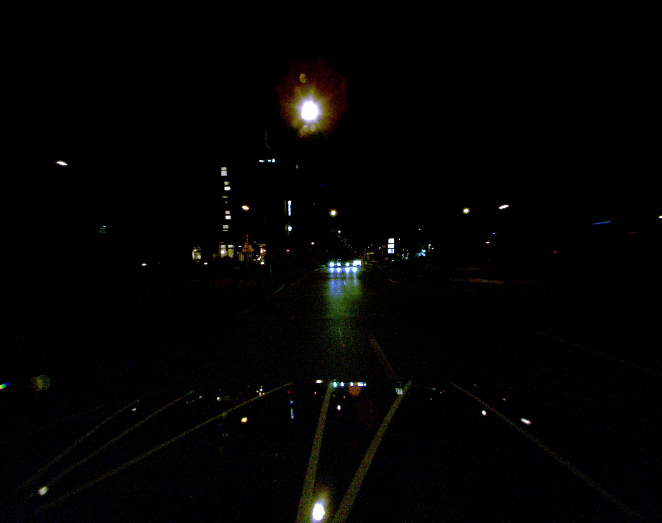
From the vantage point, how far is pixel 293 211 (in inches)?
2049

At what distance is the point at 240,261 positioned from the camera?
4180 centimetres

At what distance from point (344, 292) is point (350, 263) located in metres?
36.1

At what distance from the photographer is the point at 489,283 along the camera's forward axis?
12.9 m

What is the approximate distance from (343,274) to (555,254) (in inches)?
1499

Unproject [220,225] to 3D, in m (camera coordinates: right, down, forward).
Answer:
(-22.08, -7.66, 45.86)

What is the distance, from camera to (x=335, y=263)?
49953mm

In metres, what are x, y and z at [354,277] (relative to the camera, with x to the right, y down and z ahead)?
(1.96, 1.18, 20.36)

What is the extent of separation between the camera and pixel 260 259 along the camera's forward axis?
138 feet

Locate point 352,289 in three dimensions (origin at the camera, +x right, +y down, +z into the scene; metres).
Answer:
(1.12, 1.39, 12.96)

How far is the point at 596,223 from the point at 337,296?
8646 millimetres

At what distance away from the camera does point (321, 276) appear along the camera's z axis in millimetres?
21993

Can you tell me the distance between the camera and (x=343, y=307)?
26.9 feet

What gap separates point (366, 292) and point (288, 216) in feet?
126

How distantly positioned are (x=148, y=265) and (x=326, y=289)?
35235 mm

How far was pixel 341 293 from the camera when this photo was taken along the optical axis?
11.5 meters

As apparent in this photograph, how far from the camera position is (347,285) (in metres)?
14.7
